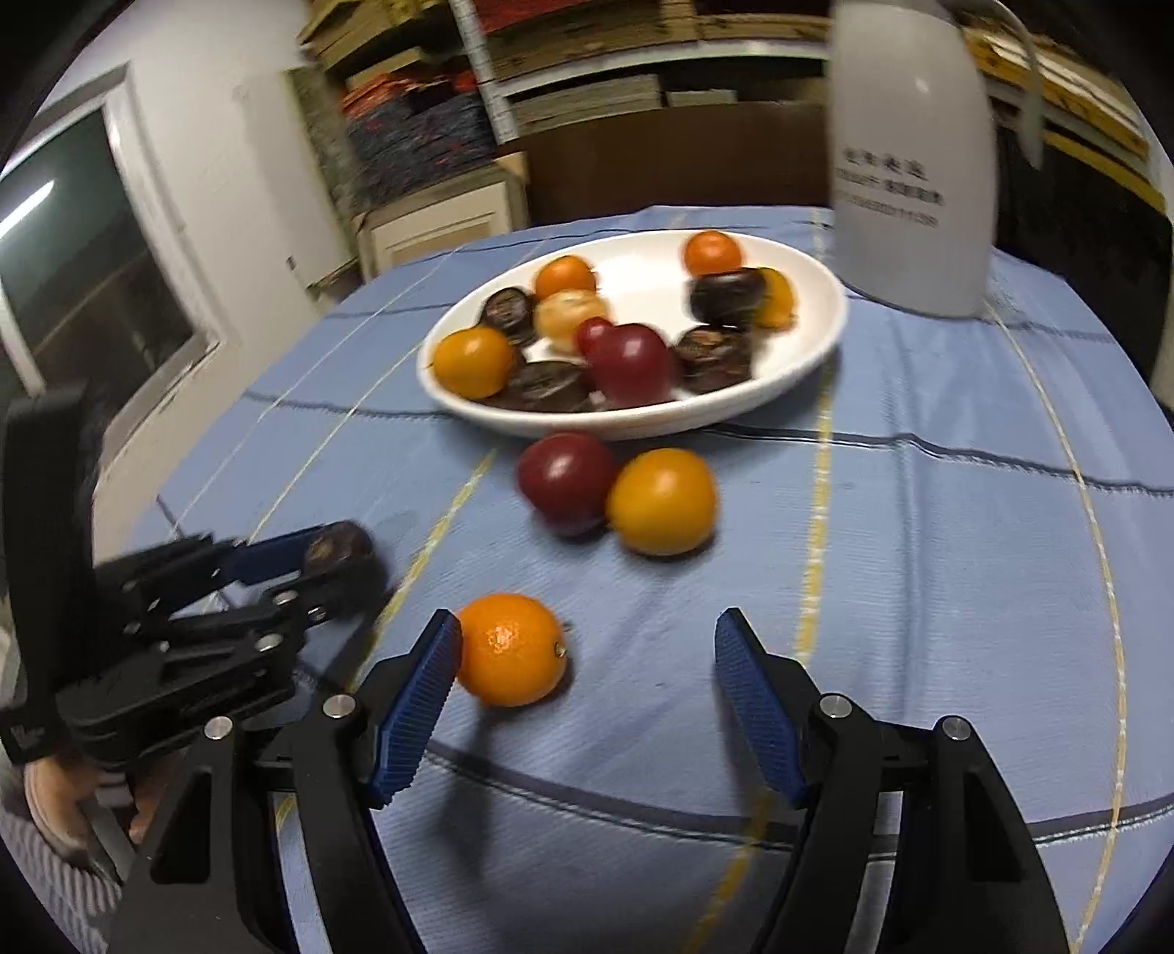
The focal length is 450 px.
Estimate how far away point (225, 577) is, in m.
0.149
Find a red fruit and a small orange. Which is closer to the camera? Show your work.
Red fruit: at (566, 481), depth ≈ 15.9 cm
Small orange: at (512, 659), depth ≈ 12.2 cm
Compare the depths: 12.2 < 15.9
Closer to the camera: small orange
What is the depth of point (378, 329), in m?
0.425
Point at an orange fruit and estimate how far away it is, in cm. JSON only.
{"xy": [662, 500], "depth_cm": 14.5}
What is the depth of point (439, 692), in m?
0.100
